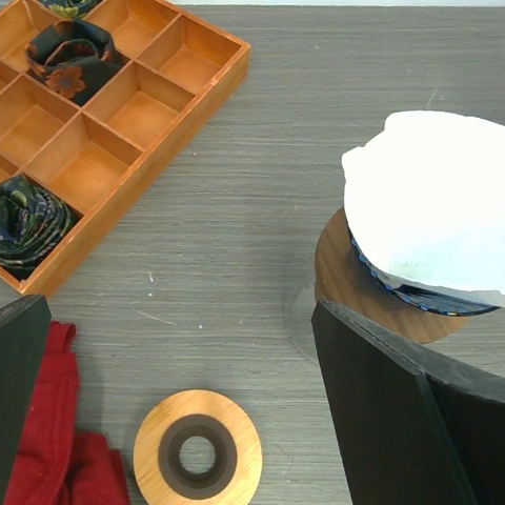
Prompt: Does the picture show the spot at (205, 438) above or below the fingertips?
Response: In the picture, the spot at (205, 438) is below the fingertips.

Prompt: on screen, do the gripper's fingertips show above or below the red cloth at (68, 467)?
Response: In the picture, the gripper's fingertips are above the red cloth at (68, 467).

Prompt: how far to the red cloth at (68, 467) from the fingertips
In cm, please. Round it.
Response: The fingertips are 26 centimeters from the red cloth at (68, 467).

